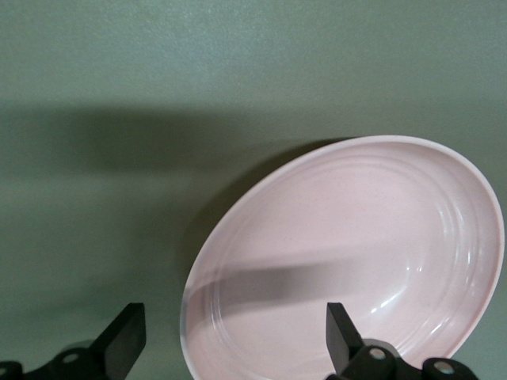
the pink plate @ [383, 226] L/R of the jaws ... Right
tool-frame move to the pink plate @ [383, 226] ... Right by 8.7 cm / up by 4.1 cm / forward by 2.4 cm
